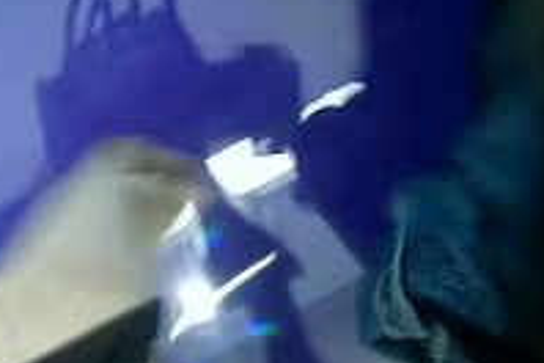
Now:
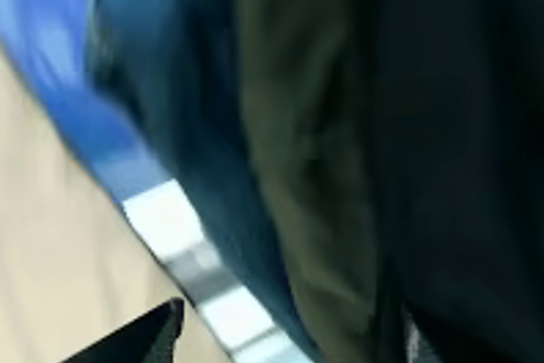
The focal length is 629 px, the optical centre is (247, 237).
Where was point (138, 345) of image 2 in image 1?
on the gripper
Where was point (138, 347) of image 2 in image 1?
on the gripper
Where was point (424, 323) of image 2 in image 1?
on the gripper
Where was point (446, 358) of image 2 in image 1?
on the gripper
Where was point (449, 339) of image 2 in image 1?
on the gripper
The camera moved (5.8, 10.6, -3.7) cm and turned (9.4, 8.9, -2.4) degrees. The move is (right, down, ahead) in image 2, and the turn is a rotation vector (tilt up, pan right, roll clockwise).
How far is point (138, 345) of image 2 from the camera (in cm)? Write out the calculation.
Same point in image 1: it moves with the camera, so can't triangulate
Depth by eye ≈ 14.1 cm
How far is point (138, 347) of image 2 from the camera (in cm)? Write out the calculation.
Same point in image 1: it moves with the camera, so can't triangulate
Depth by eye ≈ 14.0 cm
